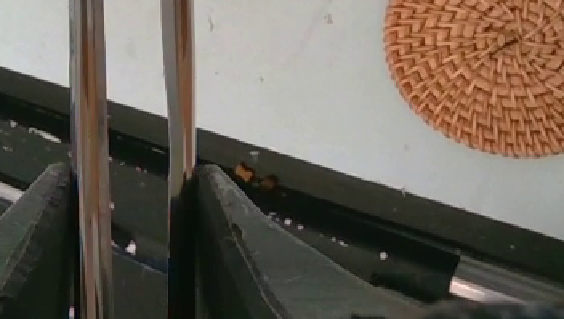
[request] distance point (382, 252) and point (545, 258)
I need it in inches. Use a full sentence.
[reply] Measured in 3D, the distance from point (382, 252) to point (545, 258) is 2.7 in.
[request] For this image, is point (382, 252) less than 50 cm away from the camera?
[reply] yep
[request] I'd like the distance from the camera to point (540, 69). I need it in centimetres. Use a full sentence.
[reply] Point (540, 69) sits 28.5 cm from the camera.
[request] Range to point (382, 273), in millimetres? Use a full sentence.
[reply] In camera coordinates, point (382, 273) has a depth of 349 mm.
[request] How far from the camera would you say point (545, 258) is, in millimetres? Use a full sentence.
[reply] In camera coordinates, point (545, 258) has a depth of 325 mm.
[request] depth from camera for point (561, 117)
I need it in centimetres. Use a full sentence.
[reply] The distance between the lens and point (561, 117) is 29.1 cm.
